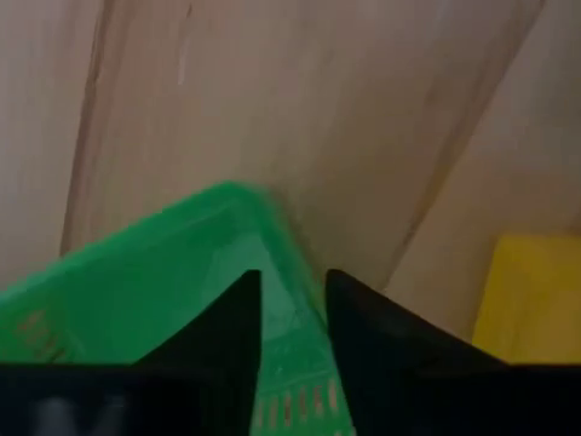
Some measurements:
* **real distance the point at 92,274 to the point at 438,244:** 0.144 m
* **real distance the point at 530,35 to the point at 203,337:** 0.131 m
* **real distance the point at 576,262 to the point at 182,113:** 0.148 m
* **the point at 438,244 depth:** 0.151 m
